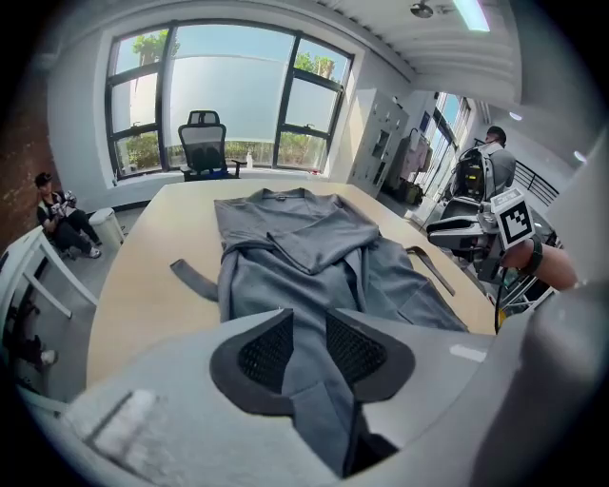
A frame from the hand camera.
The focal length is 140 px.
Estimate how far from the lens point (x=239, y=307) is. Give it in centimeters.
17.1cm

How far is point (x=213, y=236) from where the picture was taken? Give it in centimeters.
28.6cm

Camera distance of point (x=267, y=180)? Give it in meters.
0.617m

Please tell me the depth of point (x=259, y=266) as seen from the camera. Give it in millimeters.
219mm

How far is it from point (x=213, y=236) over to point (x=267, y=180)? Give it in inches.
16.8in

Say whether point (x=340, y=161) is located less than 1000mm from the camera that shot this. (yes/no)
No

